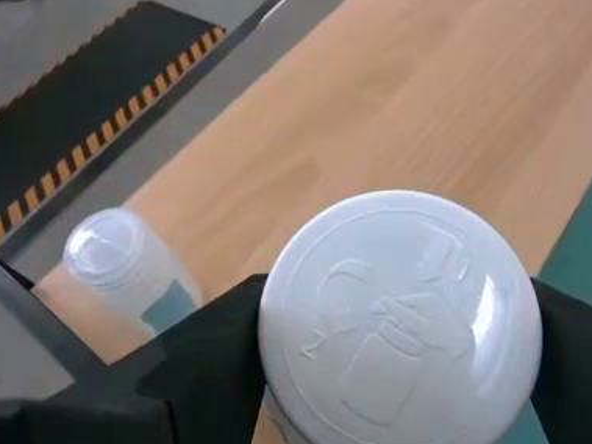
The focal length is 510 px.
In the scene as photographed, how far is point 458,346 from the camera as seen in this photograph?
0.08 metres

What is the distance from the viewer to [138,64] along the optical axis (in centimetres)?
194.9

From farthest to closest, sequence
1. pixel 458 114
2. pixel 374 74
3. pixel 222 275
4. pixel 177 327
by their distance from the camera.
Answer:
pixel 374 74, pixel 458 114, pixel 222 275, pixel 177 327

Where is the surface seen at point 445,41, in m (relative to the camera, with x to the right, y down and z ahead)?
(0.092, -0.111, 0.300)

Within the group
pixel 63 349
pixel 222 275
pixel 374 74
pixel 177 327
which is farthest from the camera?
pixel 374 74

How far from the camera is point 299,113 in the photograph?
0.29m

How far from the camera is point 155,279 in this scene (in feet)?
0.62

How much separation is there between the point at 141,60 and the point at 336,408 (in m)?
2.07

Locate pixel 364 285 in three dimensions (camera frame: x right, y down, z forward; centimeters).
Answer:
(1.2, 1.1, 8.9)

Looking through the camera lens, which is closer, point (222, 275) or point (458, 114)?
point (222, 275)

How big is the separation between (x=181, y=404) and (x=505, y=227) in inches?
7.75

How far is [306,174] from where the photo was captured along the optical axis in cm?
26.3

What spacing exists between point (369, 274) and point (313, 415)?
25mm

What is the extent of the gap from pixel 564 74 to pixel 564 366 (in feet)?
0.79

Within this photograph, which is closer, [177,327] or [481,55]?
[177,327]

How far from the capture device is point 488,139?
0.835 feet

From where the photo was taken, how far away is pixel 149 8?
2135 mm

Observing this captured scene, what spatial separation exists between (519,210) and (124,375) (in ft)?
0.68

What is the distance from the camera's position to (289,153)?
272 mm

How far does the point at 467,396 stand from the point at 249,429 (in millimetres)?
40

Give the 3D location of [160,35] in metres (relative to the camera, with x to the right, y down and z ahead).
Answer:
(-0.528, -0.734, 2.025)

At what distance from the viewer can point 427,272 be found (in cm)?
8.8

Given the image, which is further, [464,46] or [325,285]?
[464,46]
